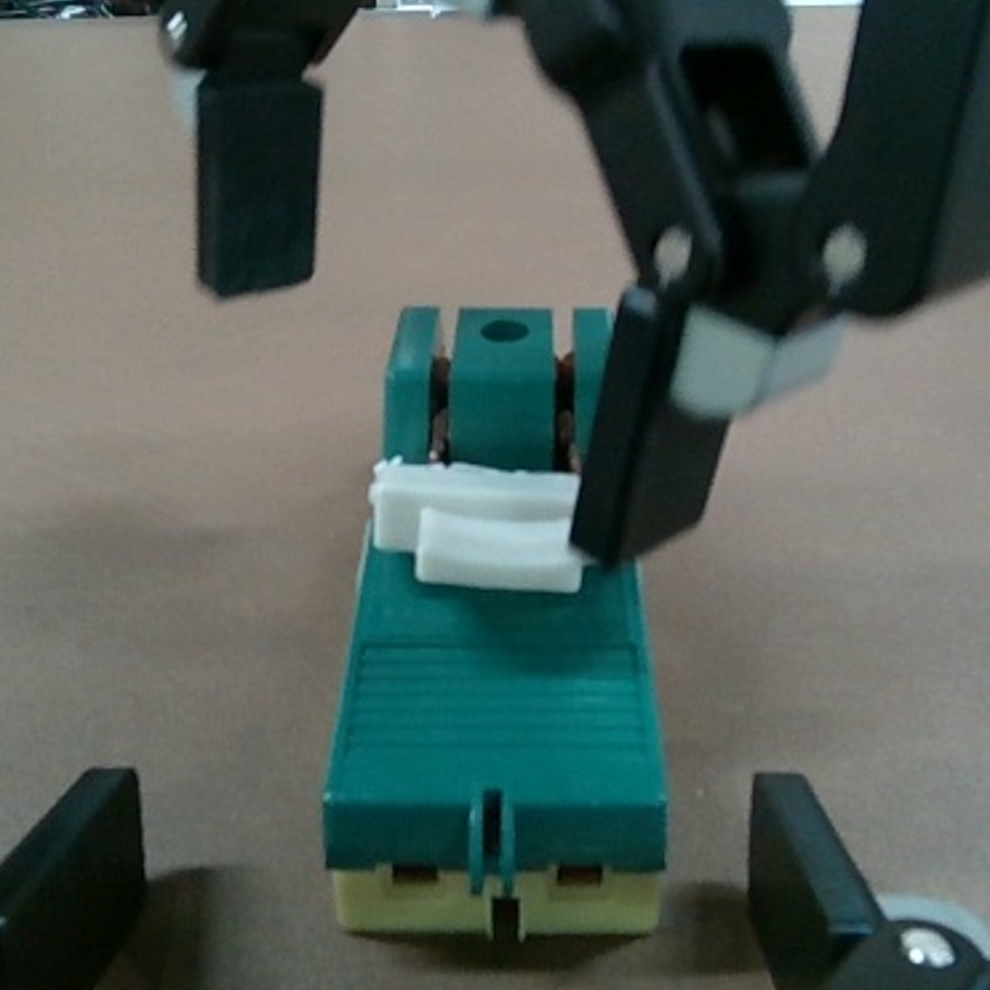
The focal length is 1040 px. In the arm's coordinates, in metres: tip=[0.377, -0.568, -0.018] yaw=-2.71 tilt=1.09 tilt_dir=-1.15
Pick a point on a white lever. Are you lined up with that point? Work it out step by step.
White lever: at (481, 527)
Spot straight below the gripper: (447, 834)
Offset right in the image ≈ 0.006 m
Offset up in the image ≈ 0.011 m
Image right, in the arm's axes = (cos(yaw), sin(yaw)) = (cos(-2.71), sin(-2.71)) = (-0.908, -0.418)
Image up, in the arm's axes = (-sin(yaw), cos(yaw)) = (0.418, -0.908)
Move = offset right * image right + offset up * image up = 0.006 * (-0.908, -0.418) + 0.011 * (0.418, -0.908) = (-0.001, -0.012) m
Goal = tip + move = (0.377, -0.568) + (-0.001, -0.012) = (0.376, -0.580) m
Distance to move = sqrt((-0.001)^2 + (-0.012)^2) = 0.012 m
Lined up (within 0.02 m)? 0.012 < 0.02, so yes
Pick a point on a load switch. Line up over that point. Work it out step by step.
Load switch: at (500, 703)
Spot straight below the gripper: (447, 834)
Offset right in the image ≈ 0.008 m
Offset up in the image ≈ -0.008 m (measured parallel to the ground, though from here the point appears above the landing spot)
Image right, in the arm's axes = (cos(yaw), sin(yaw)) = (cos(-2.71), sin(-2.71)) = (-0.908, -0.418)
Image up, in the arm's axes = (-sin(yaw), cos(yaw)) = (0.418, -0.908)
Move = offset right * image right + offset up * image up = 0.008 * (-0.908, -0.418) + (-0.008) * (0.418, -0.908) = (-0.011, 0.004) m
Goal = tip + move = (0.377, -0.568) + (-0.011, 0.004) = (0.366, -0.564) m
Distance to move = sqrt((-0.011)^2 + 0.004^2) = 0.012 m
Already lined up (within 0.02 m)? 0.012 < 0.02, so yes
